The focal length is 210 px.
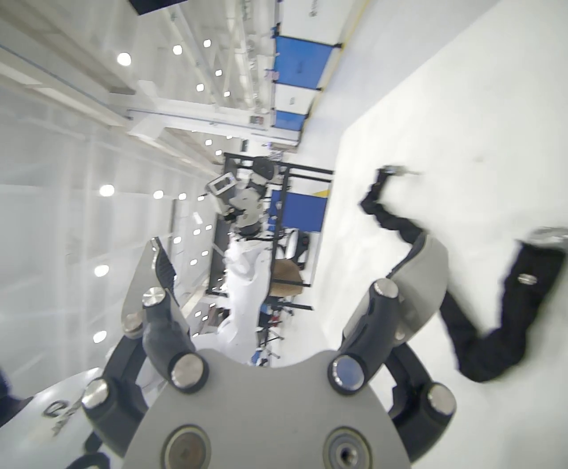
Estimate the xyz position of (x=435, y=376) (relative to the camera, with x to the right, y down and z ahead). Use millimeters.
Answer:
(177, 171, 213)

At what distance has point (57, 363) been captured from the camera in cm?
299.1

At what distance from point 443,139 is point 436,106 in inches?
2.33

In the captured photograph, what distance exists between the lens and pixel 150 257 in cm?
10.1

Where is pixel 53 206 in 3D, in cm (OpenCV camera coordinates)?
(-319.3, -23.0, 286.4)

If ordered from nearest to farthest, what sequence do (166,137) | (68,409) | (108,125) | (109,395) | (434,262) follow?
(109,395) → (434,262) → (68,409) → (108,125) → (166,137)

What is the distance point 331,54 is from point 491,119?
4622 millimetres

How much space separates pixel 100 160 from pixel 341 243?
14.549ft

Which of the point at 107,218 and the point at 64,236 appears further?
the point at 107,218

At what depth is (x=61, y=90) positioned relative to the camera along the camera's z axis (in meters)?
2.51

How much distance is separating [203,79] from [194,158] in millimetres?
1950

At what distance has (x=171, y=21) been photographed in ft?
12.53

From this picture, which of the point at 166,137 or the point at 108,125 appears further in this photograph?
the point at 166,137

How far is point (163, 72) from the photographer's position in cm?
425.9

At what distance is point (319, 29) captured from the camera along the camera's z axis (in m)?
3.30

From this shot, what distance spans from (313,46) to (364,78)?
1.89 metres

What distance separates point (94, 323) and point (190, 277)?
2.94 m

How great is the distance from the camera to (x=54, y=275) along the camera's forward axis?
295.1 cm

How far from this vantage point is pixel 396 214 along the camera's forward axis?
1.148ft

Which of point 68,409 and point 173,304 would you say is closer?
point 173,304

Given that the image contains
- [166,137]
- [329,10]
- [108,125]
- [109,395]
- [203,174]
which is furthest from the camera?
[203,174]

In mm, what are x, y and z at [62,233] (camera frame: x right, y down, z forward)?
(-3215, 174, 3025)

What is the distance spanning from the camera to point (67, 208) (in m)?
3.06
